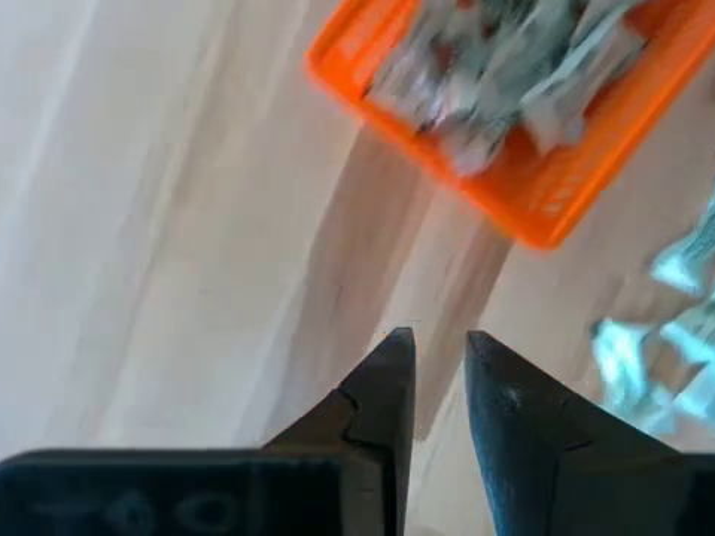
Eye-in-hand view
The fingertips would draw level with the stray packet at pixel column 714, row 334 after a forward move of 104 mm.
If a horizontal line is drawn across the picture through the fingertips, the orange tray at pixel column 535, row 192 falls above it.
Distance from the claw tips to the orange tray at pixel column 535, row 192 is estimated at 130 mm.
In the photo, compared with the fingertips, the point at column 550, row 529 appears lower.
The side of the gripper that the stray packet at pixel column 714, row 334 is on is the right.
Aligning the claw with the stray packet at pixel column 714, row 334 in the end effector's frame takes 135 mm to the right and 48 mm down.
